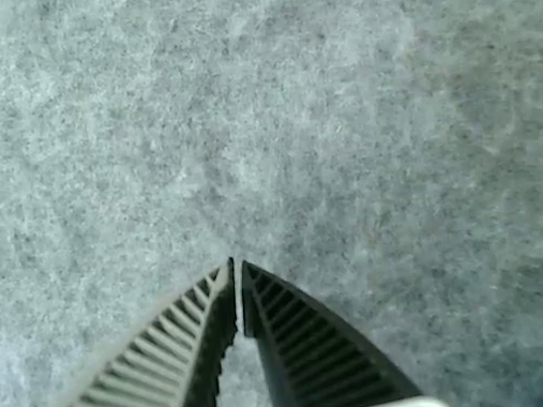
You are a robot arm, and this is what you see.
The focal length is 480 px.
Depth estimate for the grey carpeted tabletop seen at (372, 116), please. I need it in inches. Answer in a sentence. Answer: The grey carpeted tabletop seen at (372, 116) sits about 5.8 in away.
What's the camera-distance offset of the point at (349, 56) beyond the point at (284, 349)? I need it in inches. Tell me briefly. Answer: About 2.1 in further away.
what is distance of the point at (62, 74) to the camera
I need it in inches. Tell me briefly. Answer: Approximately 6.9 in.
Report the depth value at the point at (448, 123). I need it in inches. Tell me briefly. Answer: Roughly 5.6 in from the viewpoint.
The grey carpeted tabletop seen at (372, 116) to the point at (102, 254), how far? I need it in inches. Tell me briefly. Answer: Best guess: 4.0 in.
Report the depth value at the point at (8, 215). I need it in inches. Tell me briefly. Answer: Depth: 7.0 in.
